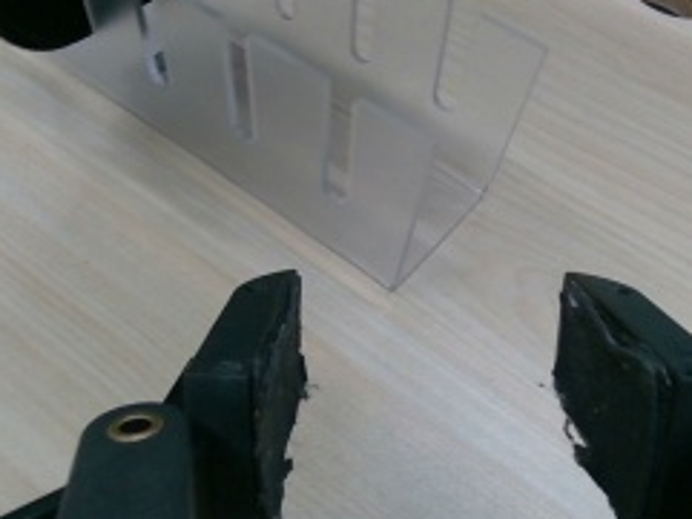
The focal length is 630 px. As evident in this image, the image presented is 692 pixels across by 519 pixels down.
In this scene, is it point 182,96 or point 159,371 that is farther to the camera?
point 182,96

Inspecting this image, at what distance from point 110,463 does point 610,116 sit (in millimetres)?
286

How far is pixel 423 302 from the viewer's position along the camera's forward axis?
0.694 ft

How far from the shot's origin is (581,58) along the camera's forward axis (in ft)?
1.04

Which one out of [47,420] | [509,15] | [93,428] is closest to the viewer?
[93,428]

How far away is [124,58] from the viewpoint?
224 millimetres

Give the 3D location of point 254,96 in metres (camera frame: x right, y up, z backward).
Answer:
(-0.027, 0.049, -0.191)

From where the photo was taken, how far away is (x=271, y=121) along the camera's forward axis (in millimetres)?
193

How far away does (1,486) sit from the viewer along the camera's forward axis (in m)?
0.16

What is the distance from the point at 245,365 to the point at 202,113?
16.0 centimetres

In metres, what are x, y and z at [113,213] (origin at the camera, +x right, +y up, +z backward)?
(-0.080, 0.016, -0.219)

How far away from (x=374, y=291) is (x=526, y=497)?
0.08 m

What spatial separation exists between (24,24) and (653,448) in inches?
8.75

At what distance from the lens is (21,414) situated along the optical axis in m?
0.17

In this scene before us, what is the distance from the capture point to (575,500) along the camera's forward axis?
0.575 feet

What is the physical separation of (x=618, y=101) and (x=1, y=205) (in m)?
0.27

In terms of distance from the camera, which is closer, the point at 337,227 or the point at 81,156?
the point at 337,227

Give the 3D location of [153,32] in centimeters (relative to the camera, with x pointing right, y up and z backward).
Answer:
(-6.1, 7.2, -20.5)

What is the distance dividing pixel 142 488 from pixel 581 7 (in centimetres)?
36.8

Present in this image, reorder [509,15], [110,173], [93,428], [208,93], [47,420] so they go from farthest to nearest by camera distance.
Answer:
[509,15] → [110,173] → [208,93] → [47,420] → [93,428]

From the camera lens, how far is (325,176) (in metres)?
0.19

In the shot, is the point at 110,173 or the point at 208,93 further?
the point at 110,173

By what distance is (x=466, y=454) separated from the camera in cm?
18.0
